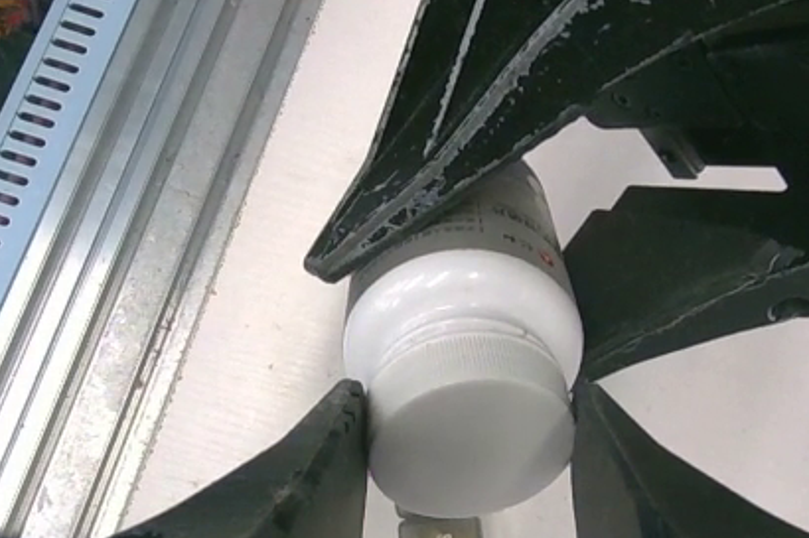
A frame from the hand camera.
What is the projected distance from the fingertips to the white bottle located at column 462, row 322 along the approach direction? (Unit: meters)

0.006 meters

Find: distance between gripper tips and the cap located at column 470, row 410. (Unit: meters)

0.016 meters

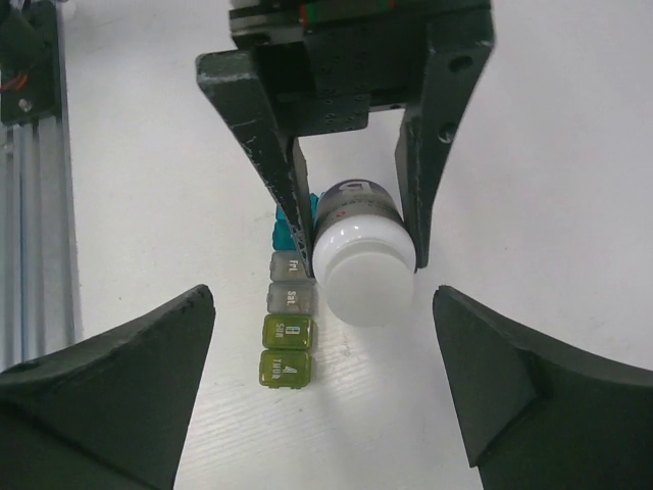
What is the projected distance from the fingertips to the white bottle located at column 363, row 255 along the approach direction?
1) 0.055 meters
2) 0.033 meters
3) 0.019 meters

3

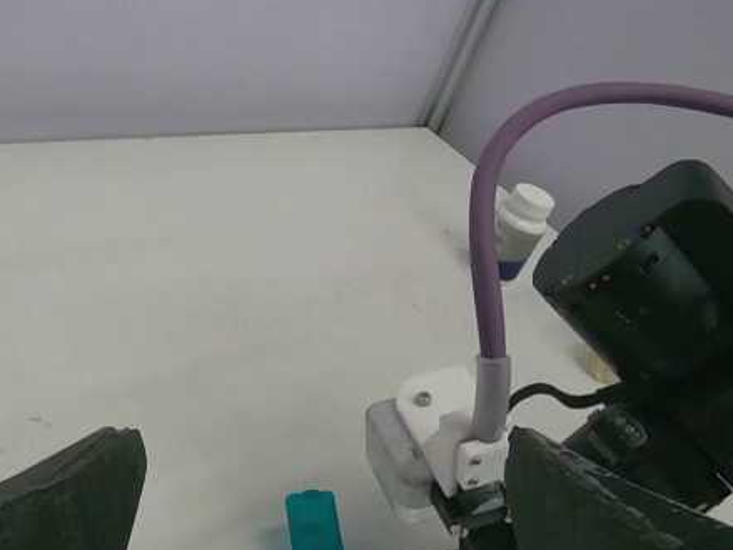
What is the projected distance from the fingertips to the teal lid located at column 309, row 509 along the approach direction?
1) 0.160 meters
2) 0.019 meters
3) 0.078 meters
4) 0.038 meters

3

